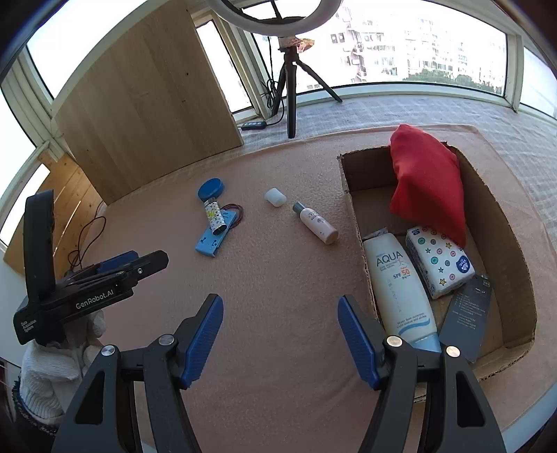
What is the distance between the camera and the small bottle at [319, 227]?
That's 245 millimetres.

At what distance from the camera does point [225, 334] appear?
Roughly 228 millimetres.

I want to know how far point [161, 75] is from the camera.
Estimated at 298 millimetres.

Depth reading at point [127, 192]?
It's roughly 528 millimetres from the lens.

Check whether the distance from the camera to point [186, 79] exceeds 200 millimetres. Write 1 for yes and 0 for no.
1

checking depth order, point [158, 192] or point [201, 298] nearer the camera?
Point [201, 298] sits closer.

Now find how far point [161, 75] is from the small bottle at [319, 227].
About 446 millimetres apart.

